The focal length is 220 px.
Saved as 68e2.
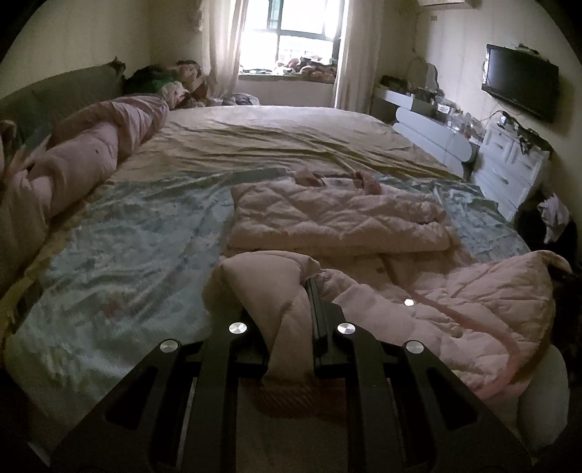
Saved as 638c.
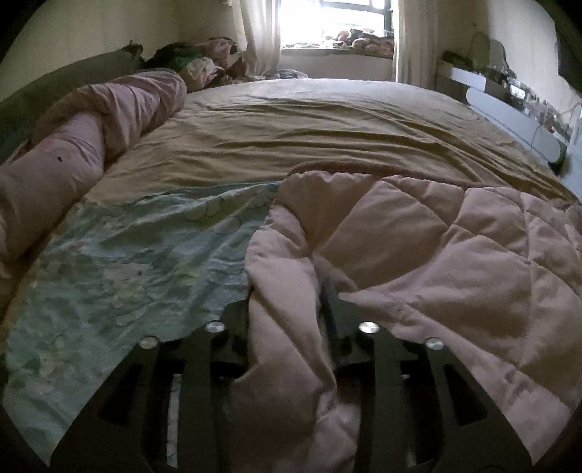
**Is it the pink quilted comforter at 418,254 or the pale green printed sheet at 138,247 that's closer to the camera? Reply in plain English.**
Between the pink quilted comforter at 418,254 and the pale green printed sheet at 138,247, the one closer to the camera is the pink quilted comforter.

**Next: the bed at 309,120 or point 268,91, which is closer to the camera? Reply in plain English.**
From the camera's viewpoint, the closer of the bed at 309,120 and point 268,91 is the bed at 309,120.

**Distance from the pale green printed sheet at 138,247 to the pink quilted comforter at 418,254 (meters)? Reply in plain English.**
The distance from the pink quilted comforter at 418,254 to the pale green printed sheet at 138,247 is 0.31 m.

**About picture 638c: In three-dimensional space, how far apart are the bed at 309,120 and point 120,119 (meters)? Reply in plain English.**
The distance separating the bed at 309,120 and point 120,119 is roughly 0.55 m.

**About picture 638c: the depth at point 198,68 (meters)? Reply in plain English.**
Point 198,68 has a depth from the camera of 1.16 m.

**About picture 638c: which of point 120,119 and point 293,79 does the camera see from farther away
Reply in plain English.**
Between point 120,119 and point 293,79, the greater distance from the camera belongs to point 293,79.

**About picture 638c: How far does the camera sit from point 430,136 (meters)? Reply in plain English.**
The z-distance from the camera to point 430,136 is 0.41 m.

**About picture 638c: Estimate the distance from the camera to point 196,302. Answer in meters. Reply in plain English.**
Point 196,302 is at a depth of 0.19 m.

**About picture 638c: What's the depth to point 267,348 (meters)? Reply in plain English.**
Measured from the camera, point 267,348 is 0.07 m away.

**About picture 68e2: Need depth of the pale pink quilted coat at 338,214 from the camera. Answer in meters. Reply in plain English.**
The range from the camera to the pale pink quilted coat at 338,214 is 0.39 m.

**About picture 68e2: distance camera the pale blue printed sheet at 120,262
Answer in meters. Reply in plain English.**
The photo places the pale blue printed sheet at 120,262 at a depth of 0.36 m.

